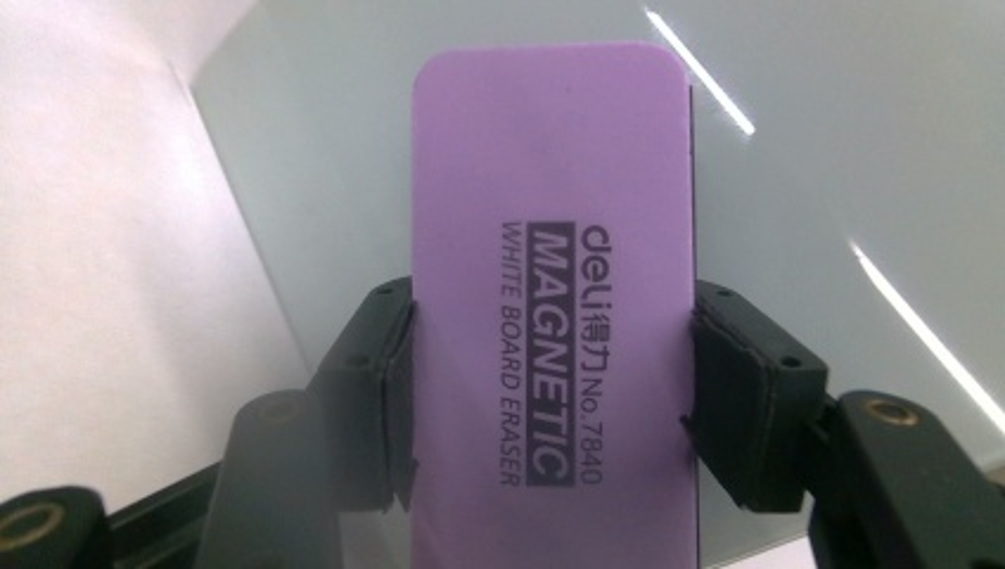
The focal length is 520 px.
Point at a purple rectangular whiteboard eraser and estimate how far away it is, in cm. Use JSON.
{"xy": [553, 254], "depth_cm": 7.9}
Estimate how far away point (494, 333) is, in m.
0.079
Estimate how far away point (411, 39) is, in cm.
14.6
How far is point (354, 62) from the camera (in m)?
0.155
